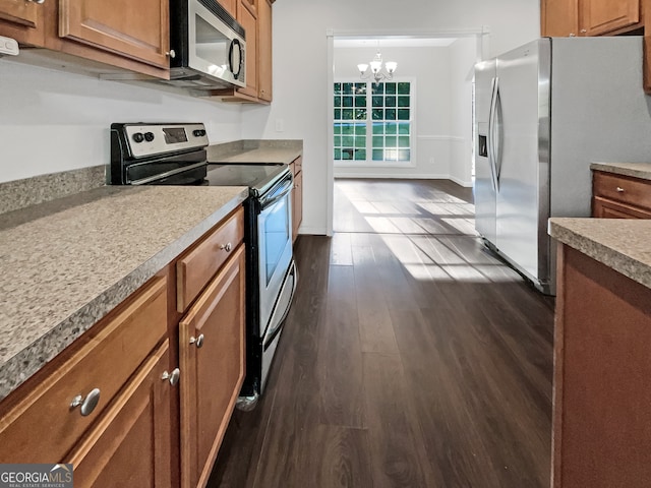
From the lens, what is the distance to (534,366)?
7.38 feet

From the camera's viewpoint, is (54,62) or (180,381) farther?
(54,62)

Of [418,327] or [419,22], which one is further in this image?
[419,22]

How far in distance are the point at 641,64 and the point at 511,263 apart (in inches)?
60.8

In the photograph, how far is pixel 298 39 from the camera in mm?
4898

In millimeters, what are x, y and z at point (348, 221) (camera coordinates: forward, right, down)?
(6020, 265, -265)

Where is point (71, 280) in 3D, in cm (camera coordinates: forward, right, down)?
(76, -37, 5)

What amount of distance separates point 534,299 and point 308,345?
1.53 metres

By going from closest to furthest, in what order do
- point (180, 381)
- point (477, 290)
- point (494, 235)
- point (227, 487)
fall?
1. point (180, 381)
2. point (227, 487)
3. point (477, 290)
4. point (494, 235)

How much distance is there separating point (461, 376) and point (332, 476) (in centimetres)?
85

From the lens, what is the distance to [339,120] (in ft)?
35.5

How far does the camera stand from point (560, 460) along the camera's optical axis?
3.72ft

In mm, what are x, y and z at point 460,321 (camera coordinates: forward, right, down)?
(2822, 732, 422)

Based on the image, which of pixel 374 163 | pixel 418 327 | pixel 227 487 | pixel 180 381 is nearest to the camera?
pixel 180 381

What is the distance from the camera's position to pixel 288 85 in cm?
496

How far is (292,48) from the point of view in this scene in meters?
4.91

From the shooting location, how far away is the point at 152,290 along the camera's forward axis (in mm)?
935

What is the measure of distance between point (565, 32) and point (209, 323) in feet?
12.4

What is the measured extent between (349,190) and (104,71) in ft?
23.8

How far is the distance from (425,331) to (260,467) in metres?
1.33

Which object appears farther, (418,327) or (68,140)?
(418,327)

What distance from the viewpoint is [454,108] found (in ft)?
33.3

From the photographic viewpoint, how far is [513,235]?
374cm
